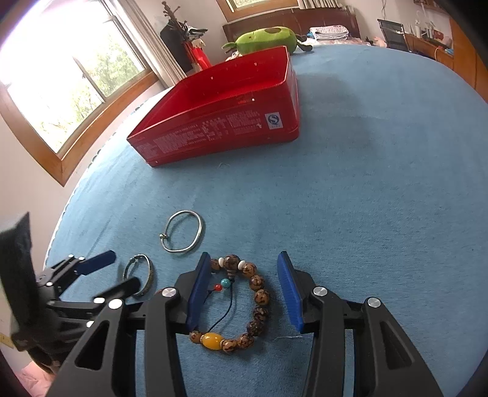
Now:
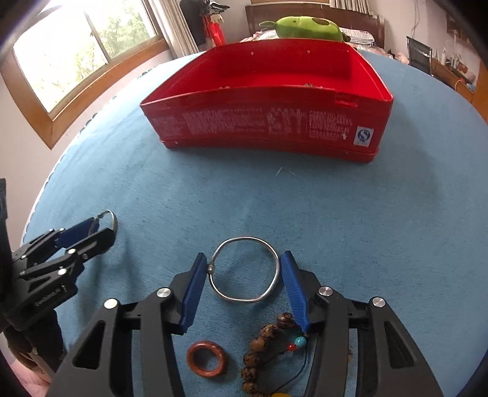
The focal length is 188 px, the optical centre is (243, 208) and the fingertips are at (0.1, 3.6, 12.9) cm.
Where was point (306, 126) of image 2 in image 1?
[229, 127]
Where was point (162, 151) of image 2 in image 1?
[148, 170]
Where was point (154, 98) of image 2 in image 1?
[137, 131]
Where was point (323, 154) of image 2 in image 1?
[252, 144]
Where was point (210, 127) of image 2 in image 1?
[172, 145]
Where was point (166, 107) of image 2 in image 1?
[142, 137]
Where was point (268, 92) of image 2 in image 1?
[199, 110]
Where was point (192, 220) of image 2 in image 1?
[163, 209]
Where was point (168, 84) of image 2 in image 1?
[148, 117]
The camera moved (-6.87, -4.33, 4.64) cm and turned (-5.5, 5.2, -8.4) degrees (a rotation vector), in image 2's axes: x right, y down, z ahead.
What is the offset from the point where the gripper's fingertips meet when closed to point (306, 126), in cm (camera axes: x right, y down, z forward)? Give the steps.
Same point in image 1: (229, 127)
Lens distortion: too large to triangulate
Depth by eye ≈ 13.5 cm
Right of the camera ≈ 5.1 cm
Down from the camera ≈ -6.6 cm
From the fingertips = (right, down, depth) − fingertips = (5.1, -6.6, 13.5) − (0.1, 3.6, 12.9) = (5.0, -10.2, 0.6) cm
If I closed now, would that point be between the fingertips? no
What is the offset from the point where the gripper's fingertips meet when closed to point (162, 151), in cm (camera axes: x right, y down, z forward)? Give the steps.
Same point in image 1: (148, 170)
Lens distortion: too large to triangulate
Depth by eye ≈ 21.0 cm
Right of the camera ≈ -10.1 cm
Down from the camera ≈ -7.1 cm
From the fingertips = (right, down, depth) − fingertips = (-10.1, -7.1, 21.0) − (0.1, 3.6, 12.9) = (-10.2, -10.7, 8.1) cm
If I closed now, would that point be between the fingertips? no
